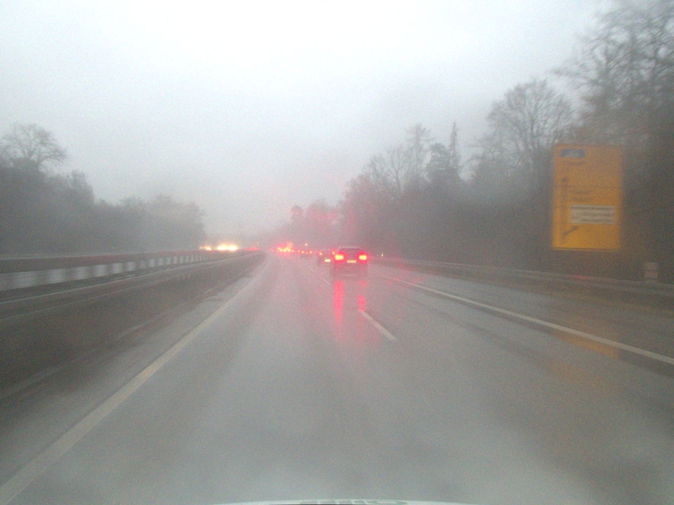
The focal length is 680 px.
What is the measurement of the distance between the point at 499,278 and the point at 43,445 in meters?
24.0

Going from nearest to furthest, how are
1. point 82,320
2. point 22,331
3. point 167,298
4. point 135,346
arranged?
point 22,331 → point 82,320 → point 135,346 → point 167,298

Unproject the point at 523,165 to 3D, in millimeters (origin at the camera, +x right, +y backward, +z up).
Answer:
(7396, -27226, 3290)

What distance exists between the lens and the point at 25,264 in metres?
9.32

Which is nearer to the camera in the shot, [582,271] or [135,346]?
[135,346]

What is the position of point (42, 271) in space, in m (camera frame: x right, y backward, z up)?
(-4.66, -10.63, -0.28)

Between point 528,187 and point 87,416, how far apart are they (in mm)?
23846

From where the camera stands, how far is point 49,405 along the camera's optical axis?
6.53m

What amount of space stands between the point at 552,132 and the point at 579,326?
7264 mm

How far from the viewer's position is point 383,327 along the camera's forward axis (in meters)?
13.2

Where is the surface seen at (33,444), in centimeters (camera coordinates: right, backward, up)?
(-245, -543, -148)

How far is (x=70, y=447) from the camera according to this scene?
526 cm

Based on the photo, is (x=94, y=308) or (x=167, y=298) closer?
(x=94, y=308)

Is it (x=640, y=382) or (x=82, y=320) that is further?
(x=640, y=382)

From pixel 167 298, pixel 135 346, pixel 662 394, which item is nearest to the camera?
pixel 135 346

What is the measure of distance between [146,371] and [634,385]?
2308 cm

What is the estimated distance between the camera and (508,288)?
27531mm

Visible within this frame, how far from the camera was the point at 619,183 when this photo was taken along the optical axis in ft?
88.7

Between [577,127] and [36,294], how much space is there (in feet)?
72.8

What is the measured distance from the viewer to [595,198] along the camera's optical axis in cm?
2534

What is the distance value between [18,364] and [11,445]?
183cm

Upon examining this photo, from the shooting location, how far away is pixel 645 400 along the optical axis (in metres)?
26.2

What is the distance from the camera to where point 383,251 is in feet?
232
